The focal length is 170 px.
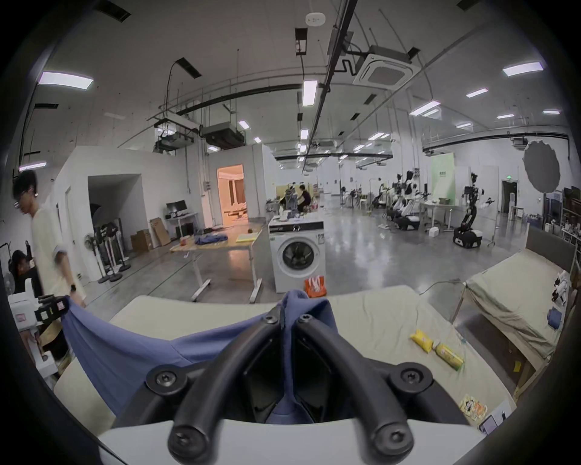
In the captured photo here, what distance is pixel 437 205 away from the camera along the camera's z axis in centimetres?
331.2

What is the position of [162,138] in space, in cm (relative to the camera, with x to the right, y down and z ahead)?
(-435.8, -320.8, 419.6)

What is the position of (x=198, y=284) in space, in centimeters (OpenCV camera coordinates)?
(-140.0, 78.1, 228.2)

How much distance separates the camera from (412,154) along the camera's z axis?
5215mm

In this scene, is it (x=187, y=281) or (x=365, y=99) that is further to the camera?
(x=365, y=99)

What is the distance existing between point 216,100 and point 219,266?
3.999 meters

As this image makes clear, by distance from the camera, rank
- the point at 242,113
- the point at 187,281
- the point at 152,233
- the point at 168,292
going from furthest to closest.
the point at 242,113
the point at 152,233
the point at 187,281
the point at 168,292

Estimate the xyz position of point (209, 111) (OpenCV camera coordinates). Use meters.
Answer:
(-3.205, -4.769, 5.196)

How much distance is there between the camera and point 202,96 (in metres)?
4.476

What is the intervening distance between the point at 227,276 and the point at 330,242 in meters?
2.333

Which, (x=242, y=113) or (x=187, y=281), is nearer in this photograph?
(x=187, y=281)

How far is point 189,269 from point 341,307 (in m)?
2.949

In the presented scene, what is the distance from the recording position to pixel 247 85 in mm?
4571

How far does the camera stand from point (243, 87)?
4635 mm

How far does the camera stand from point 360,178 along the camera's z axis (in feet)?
24.149

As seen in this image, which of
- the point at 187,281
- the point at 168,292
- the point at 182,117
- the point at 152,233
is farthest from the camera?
the point at 152,233

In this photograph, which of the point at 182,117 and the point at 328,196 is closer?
the point at 182,117

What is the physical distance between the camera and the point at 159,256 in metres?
3.636

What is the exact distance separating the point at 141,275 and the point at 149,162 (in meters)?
3.795

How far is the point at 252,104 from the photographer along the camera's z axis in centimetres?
619.5

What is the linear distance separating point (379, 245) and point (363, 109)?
25.094ft

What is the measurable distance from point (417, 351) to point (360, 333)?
0.905ft

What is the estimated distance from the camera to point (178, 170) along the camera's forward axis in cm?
547.3
